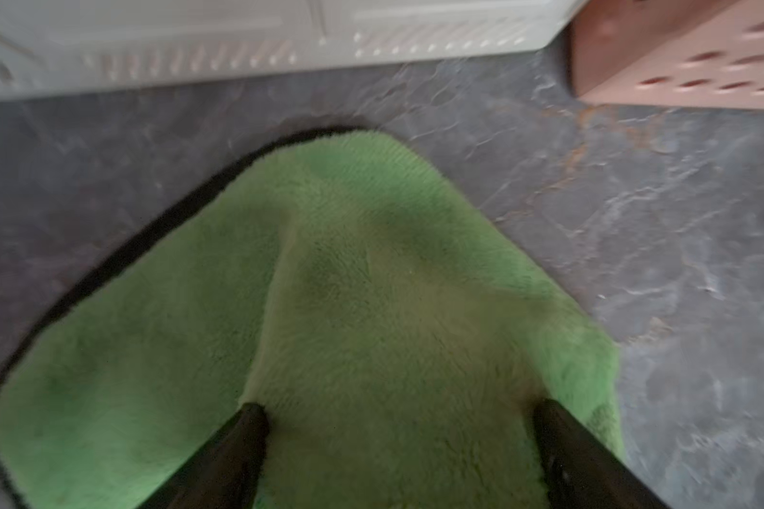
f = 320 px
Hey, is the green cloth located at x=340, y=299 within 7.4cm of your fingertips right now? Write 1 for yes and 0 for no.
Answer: 1
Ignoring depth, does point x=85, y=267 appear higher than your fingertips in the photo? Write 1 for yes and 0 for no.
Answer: 1
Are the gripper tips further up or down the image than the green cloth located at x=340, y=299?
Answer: down
